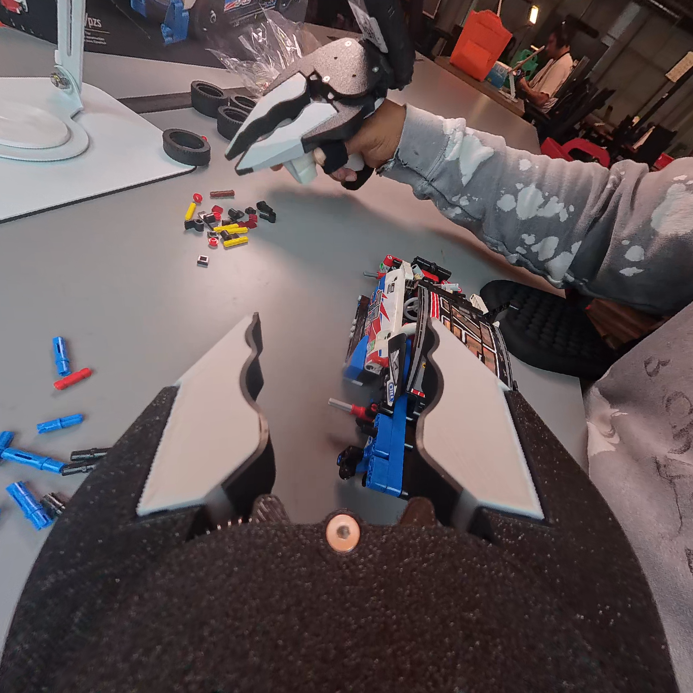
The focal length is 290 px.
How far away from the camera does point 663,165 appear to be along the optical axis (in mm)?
3245

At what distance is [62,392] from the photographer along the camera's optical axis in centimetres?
15.3

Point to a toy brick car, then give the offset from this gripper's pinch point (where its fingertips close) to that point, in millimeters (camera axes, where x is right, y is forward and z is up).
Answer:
[397, 360], offset (30, 19, -23)

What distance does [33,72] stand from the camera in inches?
11.58

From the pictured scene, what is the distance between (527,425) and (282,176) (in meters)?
0.382

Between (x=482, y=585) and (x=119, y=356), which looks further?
(x=119, y=356)

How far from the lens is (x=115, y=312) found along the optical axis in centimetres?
18.7

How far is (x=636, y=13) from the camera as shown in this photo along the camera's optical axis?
151.04 inches

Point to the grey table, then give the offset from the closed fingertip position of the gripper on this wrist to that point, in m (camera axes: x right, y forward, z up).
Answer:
(131, 292), offset (-0.147, 0.046, 0.022)

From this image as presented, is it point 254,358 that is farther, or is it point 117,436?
point 117,436

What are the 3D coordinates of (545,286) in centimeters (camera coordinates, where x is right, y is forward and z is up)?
(30.8, 45.0, 9.3)

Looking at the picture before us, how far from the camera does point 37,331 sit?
0.165 meters

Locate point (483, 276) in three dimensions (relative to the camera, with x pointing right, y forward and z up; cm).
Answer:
(18.7, 39.7, 9.5)

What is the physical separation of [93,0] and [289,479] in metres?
0.559

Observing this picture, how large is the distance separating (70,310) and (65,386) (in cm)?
5.4

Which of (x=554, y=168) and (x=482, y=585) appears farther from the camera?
(x=554, y=168)

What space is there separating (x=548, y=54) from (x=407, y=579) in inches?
180.46

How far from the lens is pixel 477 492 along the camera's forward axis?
0.062m

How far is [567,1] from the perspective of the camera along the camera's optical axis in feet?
12.938
